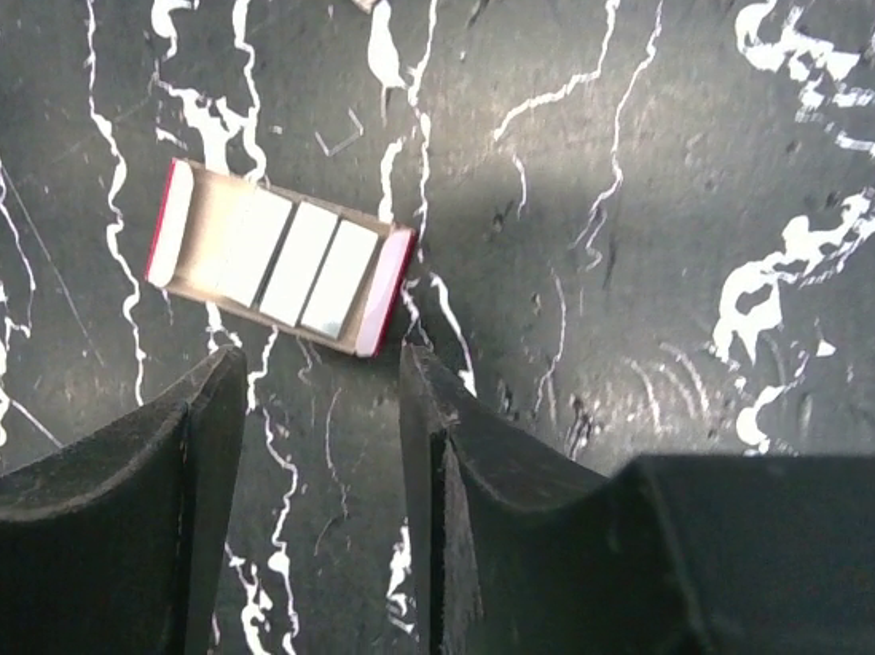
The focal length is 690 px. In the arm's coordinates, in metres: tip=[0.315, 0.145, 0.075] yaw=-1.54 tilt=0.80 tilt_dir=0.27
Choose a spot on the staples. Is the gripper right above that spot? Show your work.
Staples: at (308, 270)
Where the gripper would land: (368, 322)
Gap right in the picture ~ -0.019 m
Gap up in the picture ~ 0.015 m
Picture right, in the arm's axes = (cos(yaw), sin(yaw)) = (cos(-1.54), sin(-1.54)) = (0.031, -1.000)
Picture up, in the arm's axes = (-sin(yaw), cos(yaw)) = (1.000, 0.031)
Move = gap right * picture right + gap up * picture up = -0.019 * (0.031, -1.000) + 0.015 * (1.000, 0.031) = (0.014, 0.019) m
Target = tip + move = (0.315, 0.145) + (0.014, 0.019) = (0.329, 0.164) m
Length of the move = sqrt(0.014**2 + 0.019**2) = 0.024 m
Lined up (within 0.02 m)? 0.024 >= 0.02, so no
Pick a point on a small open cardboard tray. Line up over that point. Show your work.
Small open cardboard tray: at (176, 233)
Where the gripper would land: (368, 322)
Gap right in the picture ~ -0.059 m
Gap up in the picture ~ 0.026 m
Picture right, in the arm's axes = (cos(yaw), sin(yaw)) = (cos(-1.54), sin(-1.54)) = (0.031, -1.000)
Picture up, in the arm's axes = (-sin(yaw), cos(yaw)) = (1.000, 0.031)
Move = gap right * picture right + gap up * picture up = -0.059 * (0.031, -1.000) + 0.026 * (1.000, 0.031) = (0.024, 0.060) m
Target = tip + move = (0.315, 0.145) + (0.024, 0.060) = (0.339, 0.205) m
Length of the move = sqrt(0.024**2 + 0.060**2) = 0.065 m
Lined up before the move (within 0.02 m)? 0.065 >= 0.02, so no
